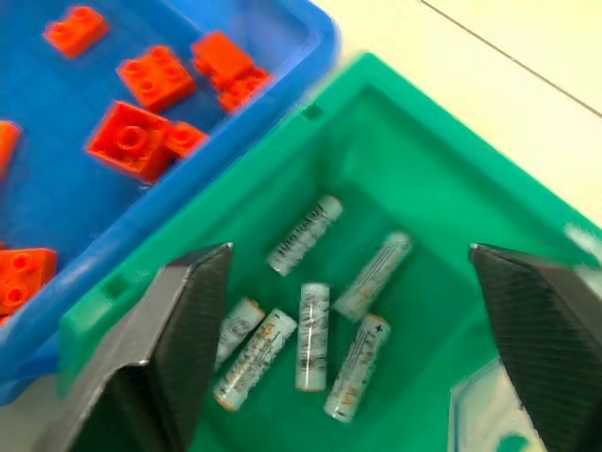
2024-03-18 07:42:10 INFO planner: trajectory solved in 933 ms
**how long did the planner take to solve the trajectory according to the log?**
it took 933 ms.

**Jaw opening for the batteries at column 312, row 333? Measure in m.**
0.015 m

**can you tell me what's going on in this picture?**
a gripper with two dark fingers is reaching over a green bin that holds several small whitish cylinders. next to it is a blue bin with red-orange toy bricks in it, and both sit on a pale surface.

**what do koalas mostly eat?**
koalas mostly eat eucalyptus leaves.

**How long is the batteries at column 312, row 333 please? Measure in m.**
0.052 m

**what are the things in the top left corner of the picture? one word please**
bricks

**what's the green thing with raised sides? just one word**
bin

